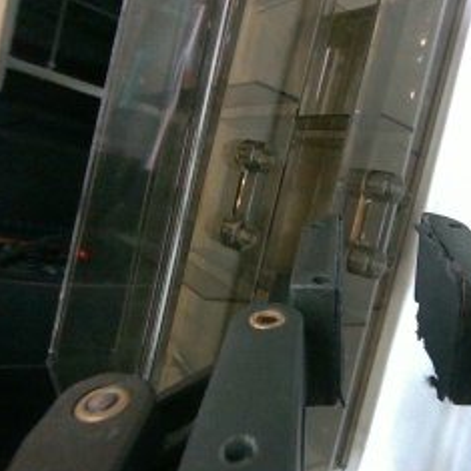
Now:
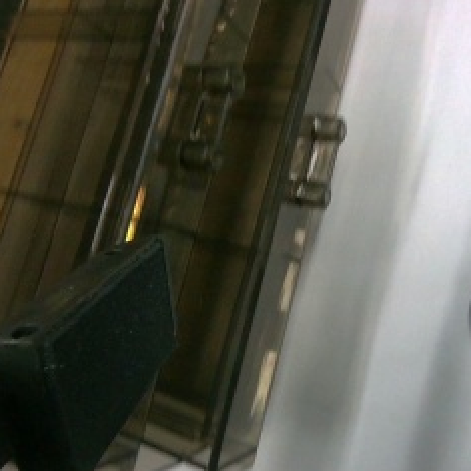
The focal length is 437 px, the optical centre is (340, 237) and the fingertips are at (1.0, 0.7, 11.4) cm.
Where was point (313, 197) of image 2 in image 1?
[359, 264]
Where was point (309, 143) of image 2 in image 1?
[361, 201]
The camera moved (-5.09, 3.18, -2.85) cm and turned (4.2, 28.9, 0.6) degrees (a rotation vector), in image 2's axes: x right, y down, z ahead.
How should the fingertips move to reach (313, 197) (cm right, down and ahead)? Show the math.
Match in image 1: (359, 264)
Lens distortion: small
Corrected for the turn = (359, 264) rotated by (-4.2, -28.9, -0.6) degrees = (123, 303)
Disparity in x = 123 - 313 = -190 px
Pixels from centre = 123 - 340 = -217 px
Depth = (focal length · move right - pixels from centre · move ahead) / disparity = (437 · (-5.09) - (-217) · (-2.85)) / (-190) = (-2224.33 - 618.45) / (-190) = -2842.78 / (-190) = 15.0 cm
Right of the camera = (x - centre x) · depth / focal length = (313 - 340) · 15.0 / 437 = -0.9 cm
Down from the camera = (y - centre y) · depth / focal length = (197 - 237) · 15.0 / 437 = -1.4 cm
Offset = (right, down, depth) - fingertips = (-0.9, -1.4, 15.0) - (1.0, 0.7, 11.4) = (-1.9, -2.1, 3.6) cm
Is that point where the fingertips would close? no
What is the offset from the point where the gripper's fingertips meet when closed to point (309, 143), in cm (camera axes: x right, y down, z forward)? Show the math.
Match in image 1: (361, 201)
Lens distortion: small
Corrected for the turn = (361, 201) rotated by (-4.2, -28.9, -0.6) degrees = (125, 233)
Disparity in x = 125 - 309 = -184 px
Pixels from centre = 125 - 340 = -215 px
Depth = (focal length · move right - pixels from centre · move ahead) / disparity = (437 · (-5.09) - (-215) · (-2.85)) / (-184) = (-2224.33 - 612.75) / (-184) = -2837.08 / (-184) = 15.4 cm
Right of the camera = (x - centre x) · depth / focal length = (309 - 340) · 15.4 / 437 = -1.1 cm
Down from the camera = (y - centre y) · depth / focal length = (143 - 237) · 15.4 / 437 = -3.3 cm
Offset = (right, down, depth) - fingertips = (-1.1, -3.3, 15.4) - (1.0, 0.7, 11.4) = (-2.1, -4.0, 4.0) cm
Is that point where the fingertips would close? no
